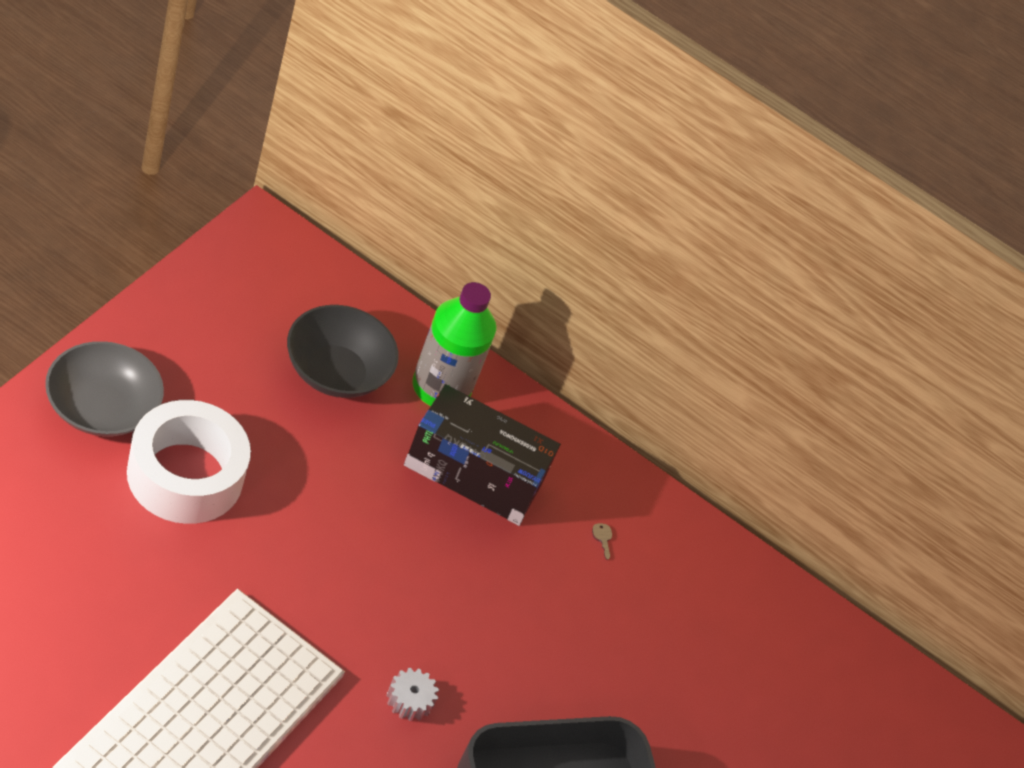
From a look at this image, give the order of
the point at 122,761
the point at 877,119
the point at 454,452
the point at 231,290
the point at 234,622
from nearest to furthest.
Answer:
1. the point at 122,761
2. the point at 234,622
3. the point at 454,452
4. the point at 231,290
5. the point at 877,119

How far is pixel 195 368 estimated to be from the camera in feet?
6.58

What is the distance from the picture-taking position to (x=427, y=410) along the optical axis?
205.1cm

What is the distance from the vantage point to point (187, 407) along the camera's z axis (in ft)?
6.28

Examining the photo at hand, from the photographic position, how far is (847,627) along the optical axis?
6.620ft

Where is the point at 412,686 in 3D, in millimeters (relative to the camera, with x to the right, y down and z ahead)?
(-93, 282, 1822)

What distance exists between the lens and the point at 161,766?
5.604 ft

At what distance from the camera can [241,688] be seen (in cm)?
177.5

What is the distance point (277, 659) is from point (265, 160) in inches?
24.80

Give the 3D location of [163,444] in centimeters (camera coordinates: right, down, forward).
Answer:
(-34.4, 6.0, 193.0)

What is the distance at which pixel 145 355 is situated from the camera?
6.564 feet

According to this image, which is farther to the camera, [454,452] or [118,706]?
[454,452]

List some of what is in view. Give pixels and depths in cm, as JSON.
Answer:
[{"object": "bowl", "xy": [342, 350], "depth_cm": 206.6}]

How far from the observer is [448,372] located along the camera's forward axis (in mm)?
2010

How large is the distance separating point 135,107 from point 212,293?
1212mm

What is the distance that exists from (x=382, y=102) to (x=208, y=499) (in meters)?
0.46

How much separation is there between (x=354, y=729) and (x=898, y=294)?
2.098ft

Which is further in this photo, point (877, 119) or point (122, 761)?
point (877, 119)
